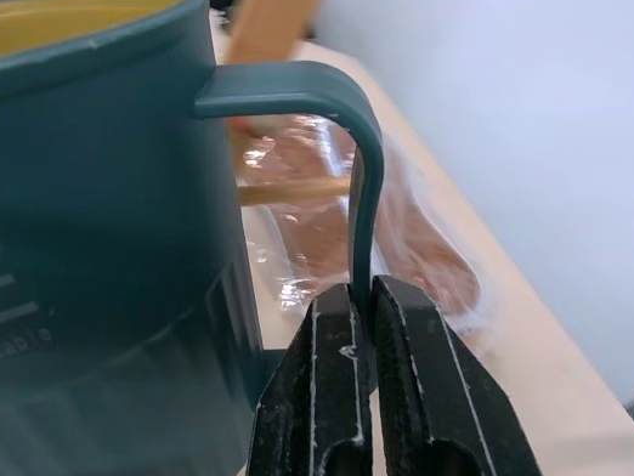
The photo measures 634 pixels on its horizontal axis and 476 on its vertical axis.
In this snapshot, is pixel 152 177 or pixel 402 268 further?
pixel 402 268

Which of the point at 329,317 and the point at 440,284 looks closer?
the point at 329,317

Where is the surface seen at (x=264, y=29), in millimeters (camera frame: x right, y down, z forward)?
(-15, -60, 139)

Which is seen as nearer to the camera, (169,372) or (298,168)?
(169,372)

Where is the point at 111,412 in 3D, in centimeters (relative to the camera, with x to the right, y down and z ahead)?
(-3.6, 3.0, 8.2)

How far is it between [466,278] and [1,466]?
12.83 inches

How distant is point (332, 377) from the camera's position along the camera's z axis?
0.065m

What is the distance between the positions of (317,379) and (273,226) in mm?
280

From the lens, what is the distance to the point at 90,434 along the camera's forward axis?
8.4 centimetres

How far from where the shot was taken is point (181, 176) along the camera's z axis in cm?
7.2

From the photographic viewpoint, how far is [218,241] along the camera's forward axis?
0.083 meters

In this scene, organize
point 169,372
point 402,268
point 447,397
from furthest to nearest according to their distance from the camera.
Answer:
point 402,268 > point 169,372 > point 447,397

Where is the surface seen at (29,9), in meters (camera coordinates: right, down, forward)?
(-0.064, -0.051, 0.105)

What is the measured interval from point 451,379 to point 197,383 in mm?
49

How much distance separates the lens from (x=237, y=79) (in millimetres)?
77

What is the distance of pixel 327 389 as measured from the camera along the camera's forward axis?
0.063 meters

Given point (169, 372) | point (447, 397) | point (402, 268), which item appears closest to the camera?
point (447, 397)

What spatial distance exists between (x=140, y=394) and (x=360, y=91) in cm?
6.4

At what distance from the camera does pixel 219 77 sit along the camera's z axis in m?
0.077

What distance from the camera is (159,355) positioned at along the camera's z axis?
79mm

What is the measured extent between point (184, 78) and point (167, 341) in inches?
1.65

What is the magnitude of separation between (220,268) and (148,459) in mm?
40

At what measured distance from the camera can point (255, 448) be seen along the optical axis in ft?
0.194
